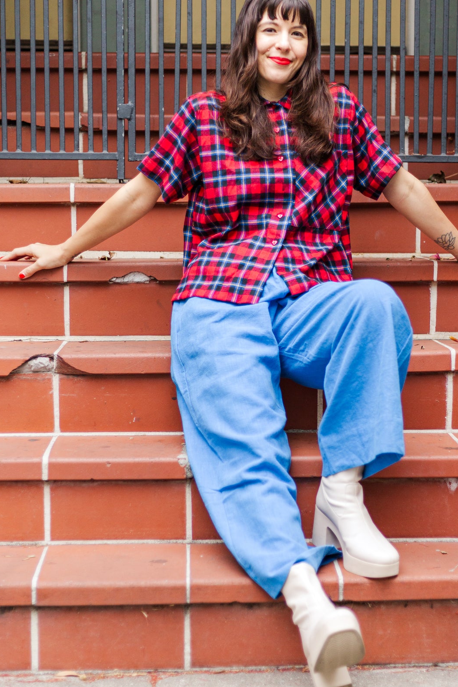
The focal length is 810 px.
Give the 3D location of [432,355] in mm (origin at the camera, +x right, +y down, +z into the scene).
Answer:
(575, 34, 2283)

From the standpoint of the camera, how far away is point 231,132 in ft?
7.24

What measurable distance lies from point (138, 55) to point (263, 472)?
2.45 metres

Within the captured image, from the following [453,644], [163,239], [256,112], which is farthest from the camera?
[163,239]

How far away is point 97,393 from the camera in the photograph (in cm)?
229

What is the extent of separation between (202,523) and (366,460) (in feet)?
1.59

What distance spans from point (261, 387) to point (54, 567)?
65cm

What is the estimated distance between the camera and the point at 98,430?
2.30 m

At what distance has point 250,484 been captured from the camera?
73.0 inches

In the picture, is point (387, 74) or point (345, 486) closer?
point (345, 486)

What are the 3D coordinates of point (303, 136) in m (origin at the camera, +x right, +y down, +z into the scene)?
(0.20, -0.57, 2.22)

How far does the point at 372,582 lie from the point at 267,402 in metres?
0.48

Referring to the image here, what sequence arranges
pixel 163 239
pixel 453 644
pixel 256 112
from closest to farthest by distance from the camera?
pixel 453 644 → pixel 256 112 → pixel 163 239

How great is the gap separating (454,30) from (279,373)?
102 inches

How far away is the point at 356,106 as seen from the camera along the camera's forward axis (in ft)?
7.48

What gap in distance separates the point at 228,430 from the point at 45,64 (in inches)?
66.2

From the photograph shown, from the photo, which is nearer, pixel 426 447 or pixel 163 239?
pixel 426 447

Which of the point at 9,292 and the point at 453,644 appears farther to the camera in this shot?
the point at 9,292

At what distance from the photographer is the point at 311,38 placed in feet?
7.38

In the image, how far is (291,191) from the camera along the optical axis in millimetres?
2193

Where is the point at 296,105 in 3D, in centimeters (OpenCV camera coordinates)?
(19, -66, 225)

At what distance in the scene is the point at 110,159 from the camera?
290cm

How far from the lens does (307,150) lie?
2.19 metres
